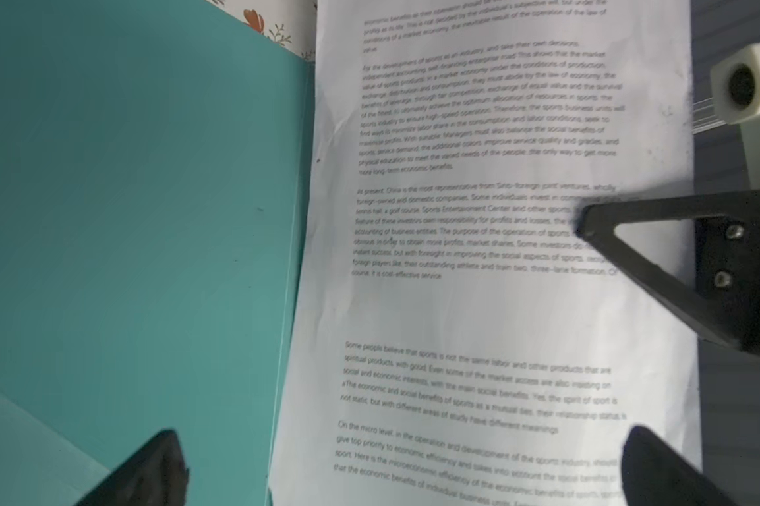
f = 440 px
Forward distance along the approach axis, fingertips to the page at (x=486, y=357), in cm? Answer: Around 10.1 cm forward.
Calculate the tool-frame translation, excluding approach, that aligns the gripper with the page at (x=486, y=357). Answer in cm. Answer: It's 4.4 cm to the right and 7.4 cm down.
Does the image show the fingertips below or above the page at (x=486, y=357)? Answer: In the image, the fingertips are below the page at (x=486, y=357).
